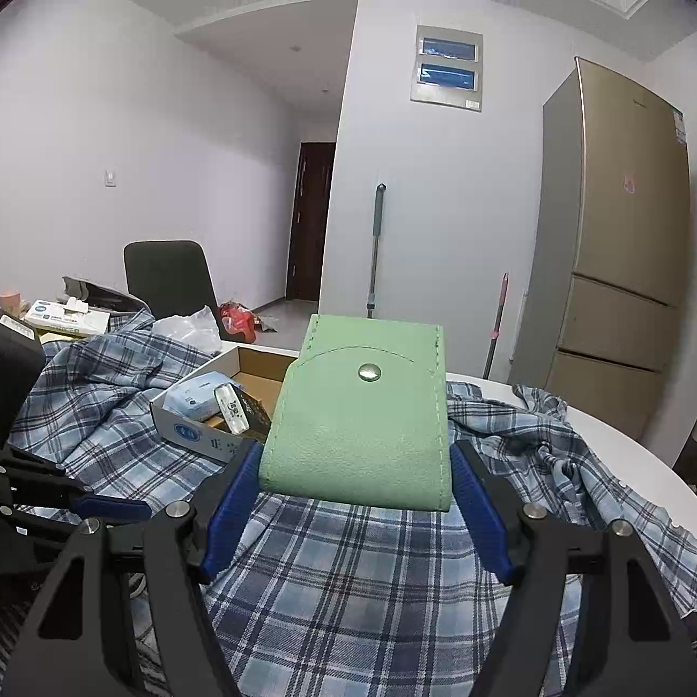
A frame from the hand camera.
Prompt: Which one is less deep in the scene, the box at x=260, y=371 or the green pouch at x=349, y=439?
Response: The green pouch

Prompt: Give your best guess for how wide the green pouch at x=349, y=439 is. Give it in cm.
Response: 6.9 cm

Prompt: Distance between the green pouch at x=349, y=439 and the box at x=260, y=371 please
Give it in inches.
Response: 13.9 in

